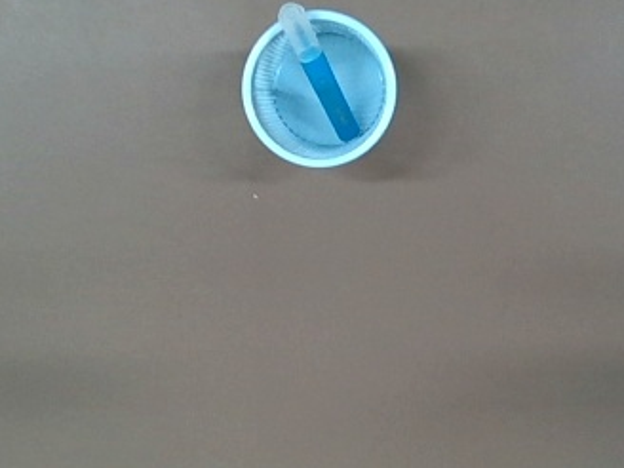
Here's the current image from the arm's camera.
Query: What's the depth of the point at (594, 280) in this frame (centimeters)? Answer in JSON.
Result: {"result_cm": 54}
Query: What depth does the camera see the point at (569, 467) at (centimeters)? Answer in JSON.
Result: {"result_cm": 56}
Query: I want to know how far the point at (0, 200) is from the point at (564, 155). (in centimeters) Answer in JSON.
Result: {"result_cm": 42}
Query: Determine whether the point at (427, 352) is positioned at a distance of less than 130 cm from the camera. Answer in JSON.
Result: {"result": true}
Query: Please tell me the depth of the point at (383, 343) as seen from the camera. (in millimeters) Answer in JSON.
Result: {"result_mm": 559}
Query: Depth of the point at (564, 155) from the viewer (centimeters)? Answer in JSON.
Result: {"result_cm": 52}
